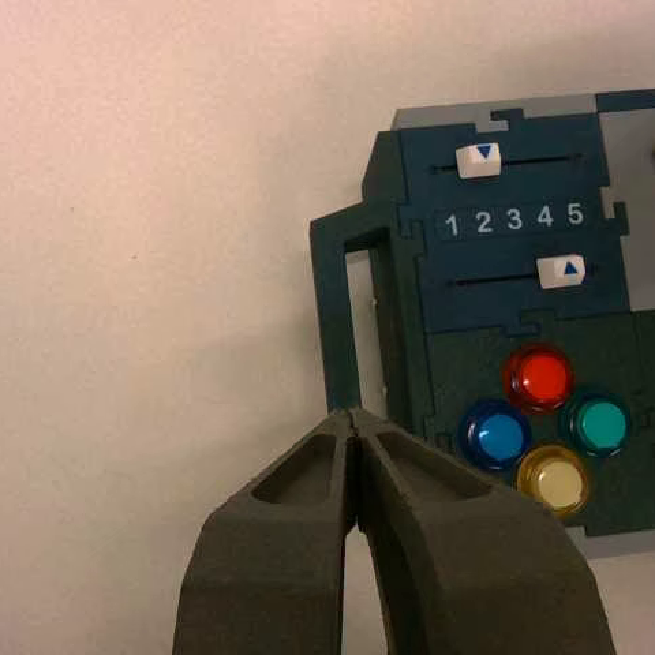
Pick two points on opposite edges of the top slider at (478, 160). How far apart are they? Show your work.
Actual span ~ 2.0 cm
Opposite edges: (456, 163), (501, 159)
Span in the image = sqrt((501 - 456)**2 + (163 - 159)**2) = 45 px
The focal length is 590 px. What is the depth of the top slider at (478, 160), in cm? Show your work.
Distance = focal length * actual span / span in the image = 590 * 2.0 / 45 = 26.2 cm
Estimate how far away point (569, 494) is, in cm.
26.0
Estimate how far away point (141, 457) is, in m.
0.351
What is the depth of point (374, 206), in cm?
28.0
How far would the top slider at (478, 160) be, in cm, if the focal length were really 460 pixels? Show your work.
Distance = focal length * actual span / span in the image = 460 * 2.0 / 45 = 20.4 cm
